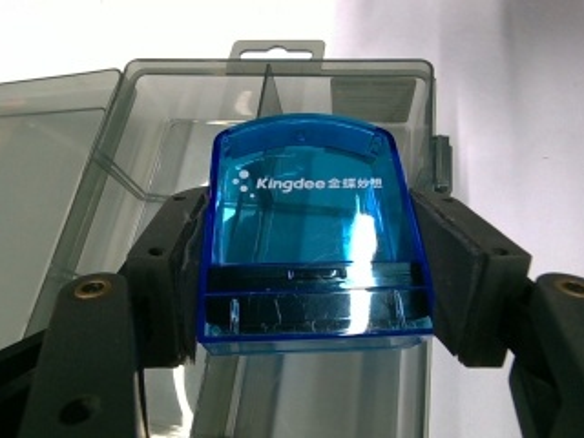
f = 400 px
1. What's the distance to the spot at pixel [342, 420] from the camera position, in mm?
146
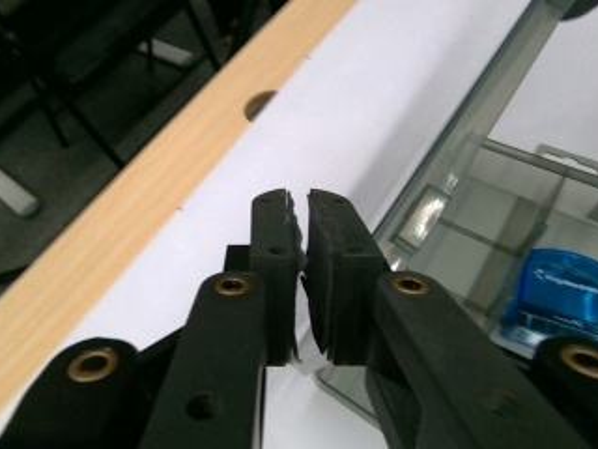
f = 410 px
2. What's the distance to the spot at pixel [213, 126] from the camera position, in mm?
414
